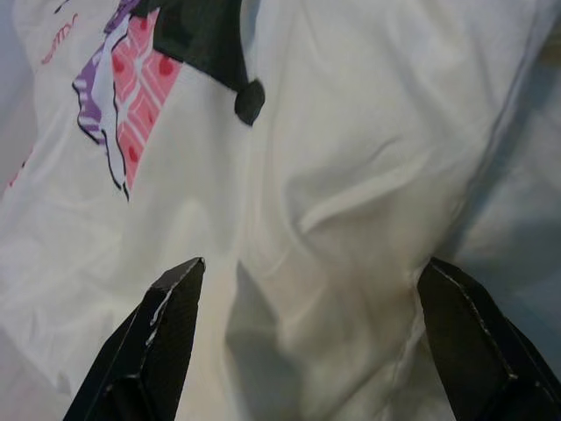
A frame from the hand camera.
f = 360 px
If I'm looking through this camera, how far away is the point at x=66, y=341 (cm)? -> The depth is 20.2 centimeters.
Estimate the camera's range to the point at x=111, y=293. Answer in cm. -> The point at x=111, y=293 sits about 18.7 centimeters away.
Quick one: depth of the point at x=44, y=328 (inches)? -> 8.6 inches or so.
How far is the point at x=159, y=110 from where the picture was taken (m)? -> That's 0.158 meters.
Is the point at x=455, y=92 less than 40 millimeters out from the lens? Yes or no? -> No.
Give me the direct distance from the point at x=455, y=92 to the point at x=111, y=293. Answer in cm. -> approx 18.2 centimeters
